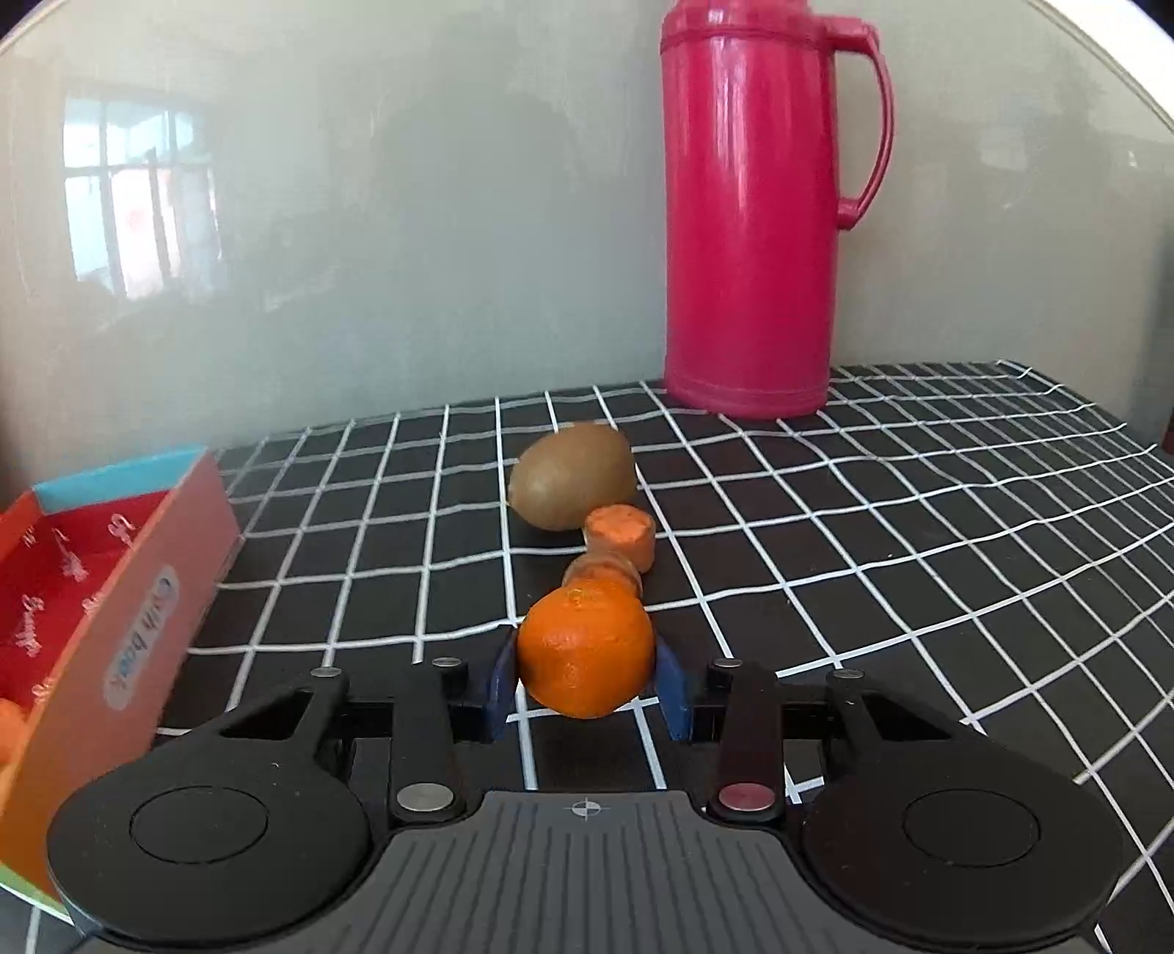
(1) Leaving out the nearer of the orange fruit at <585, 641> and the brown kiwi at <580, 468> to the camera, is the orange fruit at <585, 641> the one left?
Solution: no
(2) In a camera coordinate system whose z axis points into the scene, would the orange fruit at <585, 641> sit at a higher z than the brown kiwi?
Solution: no
